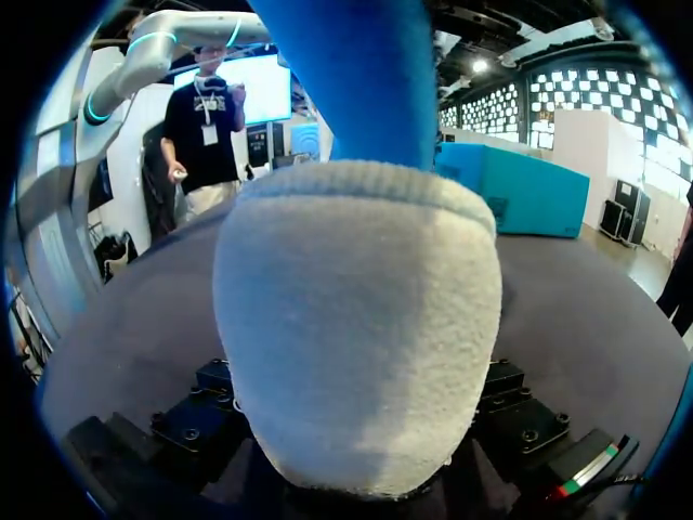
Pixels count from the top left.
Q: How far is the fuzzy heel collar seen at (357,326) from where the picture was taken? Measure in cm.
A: Roughly 3.6 cm.
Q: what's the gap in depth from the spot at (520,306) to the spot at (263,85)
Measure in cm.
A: That's about 109.0 cm.
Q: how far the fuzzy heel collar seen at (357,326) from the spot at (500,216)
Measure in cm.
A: I get 37.2 cm.
